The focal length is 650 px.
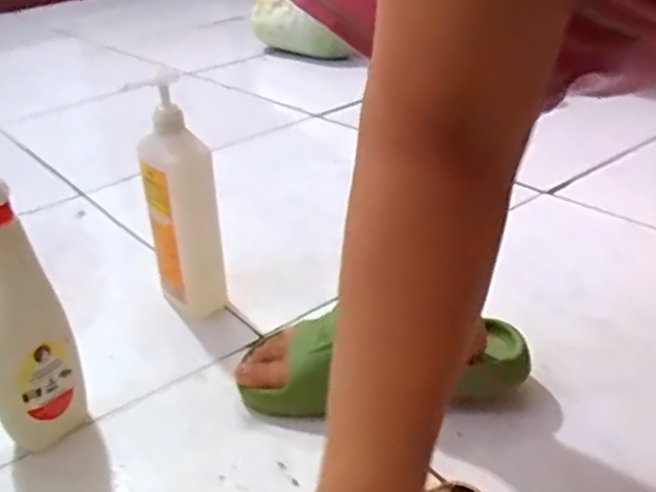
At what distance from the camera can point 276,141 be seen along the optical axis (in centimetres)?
112.7

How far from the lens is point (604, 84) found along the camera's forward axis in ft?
1.502

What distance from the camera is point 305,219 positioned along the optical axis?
909 mm

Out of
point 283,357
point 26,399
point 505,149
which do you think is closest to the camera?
point 505,149

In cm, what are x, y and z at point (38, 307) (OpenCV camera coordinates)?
(-23.1, 5.0, 49.5)

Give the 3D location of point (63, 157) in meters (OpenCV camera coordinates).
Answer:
(-0.622, -0.209, 1.458)

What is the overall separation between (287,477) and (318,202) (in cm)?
48.5

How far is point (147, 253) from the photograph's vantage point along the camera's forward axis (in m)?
1.034

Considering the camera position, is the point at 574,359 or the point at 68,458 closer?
the point at 68,458

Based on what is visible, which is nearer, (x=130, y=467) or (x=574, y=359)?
(x=130, y=467)

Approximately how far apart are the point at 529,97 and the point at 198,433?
40.0 cm

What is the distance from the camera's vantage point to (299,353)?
0.574 meters

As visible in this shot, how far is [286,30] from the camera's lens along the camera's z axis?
1565mm

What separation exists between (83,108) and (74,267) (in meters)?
0.699

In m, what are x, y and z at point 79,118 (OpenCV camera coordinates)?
(-0.592, -0.303, 1.483)

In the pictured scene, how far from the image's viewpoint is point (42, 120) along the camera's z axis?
138.7 cm

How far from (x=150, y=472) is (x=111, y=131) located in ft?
4.030

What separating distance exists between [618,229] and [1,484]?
742 millimetres

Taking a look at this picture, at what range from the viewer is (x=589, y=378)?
605mm

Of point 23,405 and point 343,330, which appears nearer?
point 343,330

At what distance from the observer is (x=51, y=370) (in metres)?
0.525

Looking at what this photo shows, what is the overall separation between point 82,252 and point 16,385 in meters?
0.443

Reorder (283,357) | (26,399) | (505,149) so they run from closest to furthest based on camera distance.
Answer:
(505,149), (26,399), (283,357)
